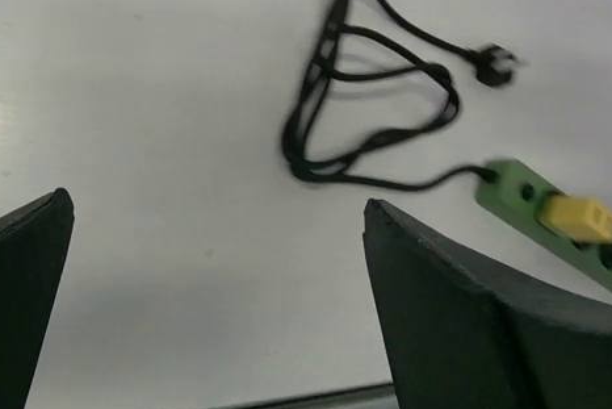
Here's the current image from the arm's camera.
<question>Which way must the camera pan, left or right, for the yellow plug adapter to leave the frame without ever passing the middle?</question>
<answer>left</answer>
<question>If this photo were printed on thin paper and viewed from the front, which side would the black plug be on, right or left?</question>
<answer>right</answer>
<question>Suppose a hand presses on the camera-view right side of the black plug and shoves it sideways; will the black plug go away from the gripper or toward the gripper?</question>
<answer>toward the gripper</answer>
<question>Would the yellow plug adapter sit on the left once the photo is rotated through 180 degrees?</question>
<answer>yes</answer>
